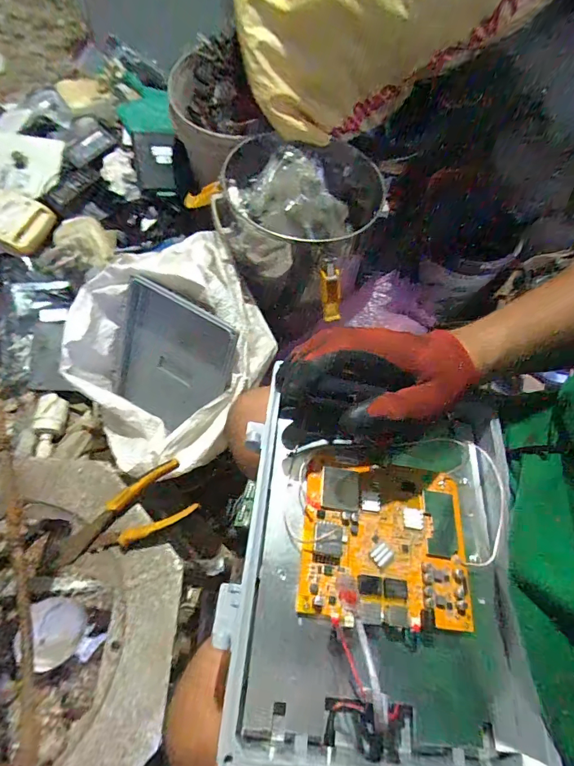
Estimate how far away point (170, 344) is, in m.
0.667
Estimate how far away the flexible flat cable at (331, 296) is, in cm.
71.5
